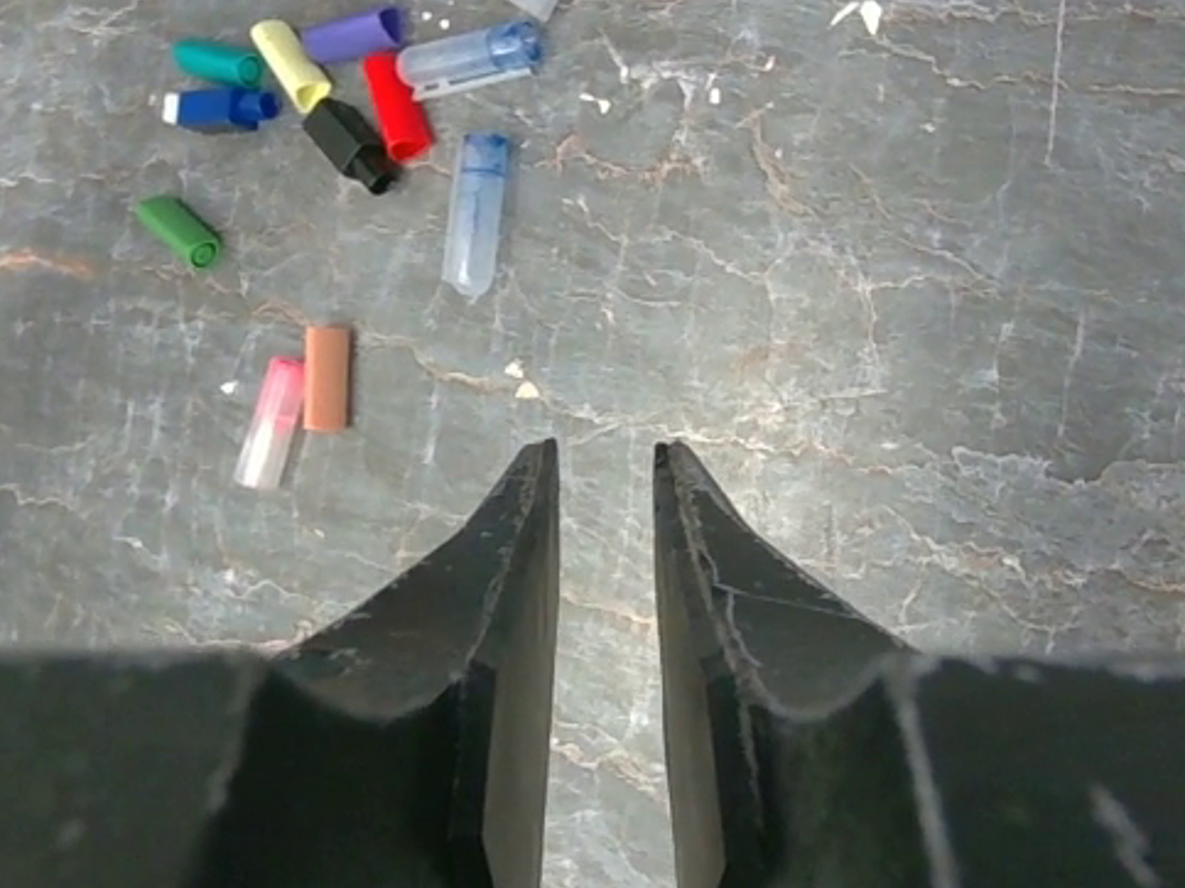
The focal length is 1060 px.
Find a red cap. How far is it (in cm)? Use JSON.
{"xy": [403, 126], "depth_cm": 30.3}
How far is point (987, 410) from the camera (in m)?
0.234
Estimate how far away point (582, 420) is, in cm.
27.8
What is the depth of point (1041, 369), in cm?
22.9
